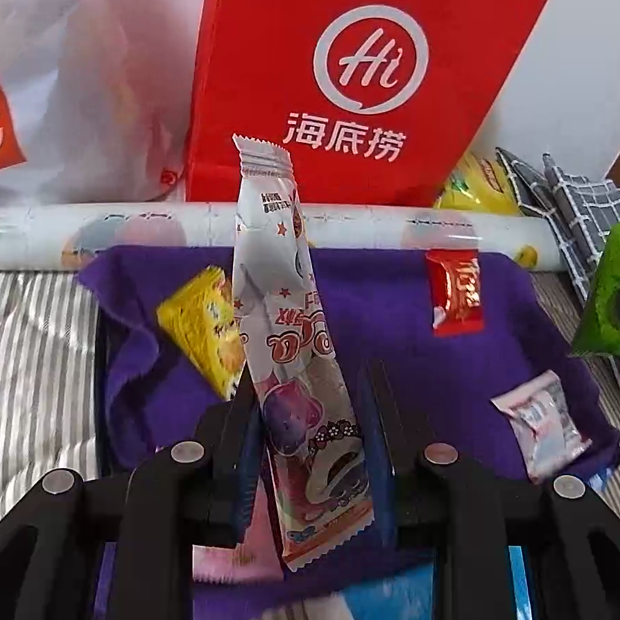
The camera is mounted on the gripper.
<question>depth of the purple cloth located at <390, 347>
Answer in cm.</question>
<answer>29.5</answer>
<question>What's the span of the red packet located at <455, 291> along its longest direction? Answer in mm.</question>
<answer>67</answer>
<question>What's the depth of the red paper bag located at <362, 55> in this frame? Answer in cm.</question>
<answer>26.7</answer>
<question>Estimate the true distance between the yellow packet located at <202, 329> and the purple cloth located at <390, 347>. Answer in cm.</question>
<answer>13.8</answer>
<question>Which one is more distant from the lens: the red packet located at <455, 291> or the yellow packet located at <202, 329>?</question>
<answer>red packet</answer>
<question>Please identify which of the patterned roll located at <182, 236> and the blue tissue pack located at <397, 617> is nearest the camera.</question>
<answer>blue tissue pack</answer>
